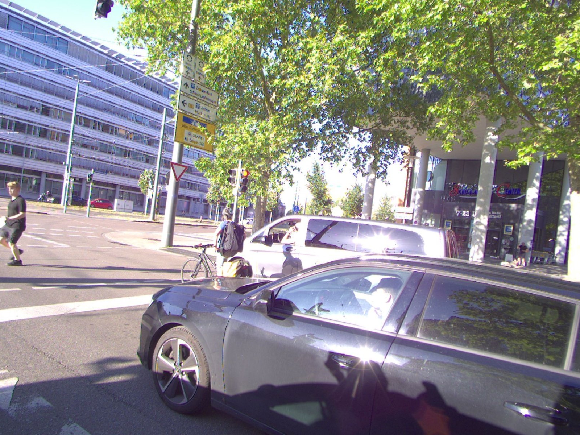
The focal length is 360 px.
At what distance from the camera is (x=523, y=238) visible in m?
27.7

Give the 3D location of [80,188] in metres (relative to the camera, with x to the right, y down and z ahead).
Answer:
(-35.21, -4.65, 59.57)

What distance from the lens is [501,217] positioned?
31507mm

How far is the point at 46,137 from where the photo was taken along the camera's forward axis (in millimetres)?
53818

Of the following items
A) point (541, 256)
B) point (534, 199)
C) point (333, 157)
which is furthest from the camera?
point (541, 256)

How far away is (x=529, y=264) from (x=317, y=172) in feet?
67.6

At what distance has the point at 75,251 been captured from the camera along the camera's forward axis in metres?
10.7

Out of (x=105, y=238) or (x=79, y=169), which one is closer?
(x=105, y=238)

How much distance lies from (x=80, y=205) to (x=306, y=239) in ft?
156

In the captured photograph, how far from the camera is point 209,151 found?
620 inches

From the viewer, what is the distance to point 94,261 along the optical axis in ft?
30.3

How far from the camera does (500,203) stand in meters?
31.7

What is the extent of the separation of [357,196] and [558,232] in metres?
21.2

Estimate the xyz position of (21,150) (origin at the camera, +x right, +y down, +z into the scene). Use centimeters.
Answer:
(-3889, -923, 5130)

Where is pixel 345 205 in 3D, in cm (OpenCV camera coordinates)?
(714, -150, 4662)

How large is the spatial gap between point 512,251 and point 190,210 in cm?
6400

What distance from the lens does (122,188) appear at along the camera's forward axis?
66.0 m

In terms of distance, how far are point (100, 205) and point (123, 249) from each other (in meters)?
44.1

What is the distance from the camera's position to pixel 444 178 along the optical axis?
39898mm

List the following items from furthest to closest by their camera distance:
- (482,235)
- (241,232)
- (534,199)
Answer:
(534,199)
(482,235)
(241,232)

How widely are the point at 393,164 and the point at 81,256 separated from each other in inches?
713

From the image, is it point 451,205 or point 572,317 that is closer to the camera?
point 572,317

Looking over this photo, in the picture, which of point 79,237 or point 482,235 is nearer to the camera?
point 79,237
